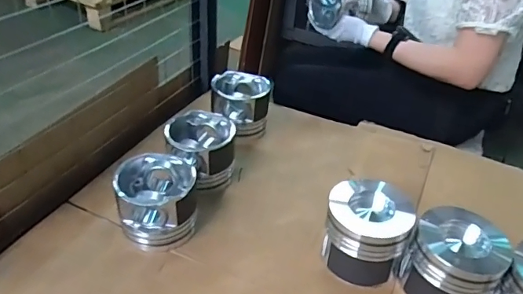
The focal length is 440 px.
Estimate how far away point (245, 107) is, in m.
0.83
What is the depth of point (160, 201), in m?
0.62
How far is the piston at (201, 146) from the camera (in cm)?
74.9
